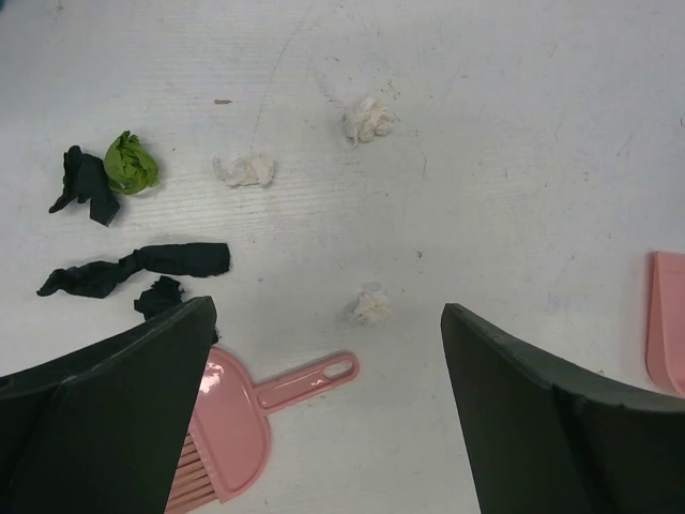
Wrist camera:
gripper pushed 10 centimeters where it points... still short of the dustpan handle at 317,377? No.
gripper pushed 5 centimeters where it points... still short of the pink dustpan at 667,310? Yes.
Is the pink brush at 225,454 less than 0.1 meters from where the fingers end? No.
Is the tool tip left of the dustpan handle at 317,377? No.
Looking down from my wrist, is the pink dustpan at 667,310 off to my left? No.
